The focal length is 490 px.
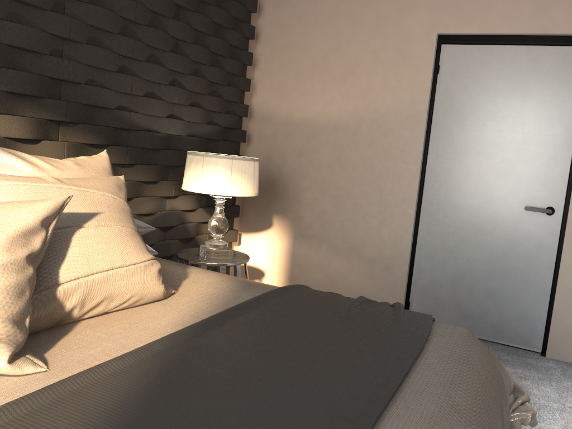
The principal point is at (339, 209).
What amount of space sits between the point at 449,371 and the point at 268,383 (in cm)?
59

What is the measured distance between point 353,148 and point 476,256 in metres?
1.20

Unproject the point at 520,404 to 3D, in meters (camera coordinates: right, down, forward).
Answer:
(0.69, 0.75, 1.89)

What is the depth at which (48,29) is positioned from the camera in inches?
89.9

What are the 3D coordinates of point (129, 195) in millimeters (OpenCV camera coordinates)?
(-1224, -84, 2861)

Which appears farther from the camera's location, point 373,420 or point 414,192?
point 414,192

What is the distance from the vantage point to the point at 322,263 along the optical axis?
3.87 m

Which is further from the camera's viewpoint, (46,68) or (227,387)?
(46,68)

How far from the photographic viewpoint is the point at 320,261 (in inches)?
152

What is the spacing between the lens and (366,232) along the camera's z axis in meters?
3.71

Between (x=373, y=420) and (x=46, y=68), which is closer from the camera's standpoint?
(x=373, y=420)

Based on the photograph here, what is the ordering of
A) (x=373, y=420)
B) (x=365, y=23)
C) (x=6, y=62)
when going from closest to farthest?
(x=373, y=420) < (x=6, y=62) < (x=365, y=23)

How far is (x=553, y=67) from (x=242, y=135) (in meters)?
2.28

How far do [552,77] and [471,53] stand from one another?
56 centimetres

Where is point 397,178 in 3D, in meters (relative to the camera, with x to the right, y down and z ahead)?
(0.42, -0.23, 3.59)

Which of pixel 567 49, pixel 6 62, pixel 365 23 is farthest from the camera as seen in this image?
pixel 365 23

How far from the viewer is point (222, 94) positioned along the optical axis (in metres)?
3.57

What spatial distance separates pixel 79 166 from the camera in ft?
6.12

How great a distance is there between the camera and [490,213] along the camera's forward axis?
3.40m

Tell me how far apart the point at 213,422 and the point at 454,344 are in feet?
3.21

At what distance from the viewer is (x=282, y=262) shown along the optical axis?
4009 mm

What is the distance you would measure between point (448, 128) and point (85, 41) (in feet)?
7.55

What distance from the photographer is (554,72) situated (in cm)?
320
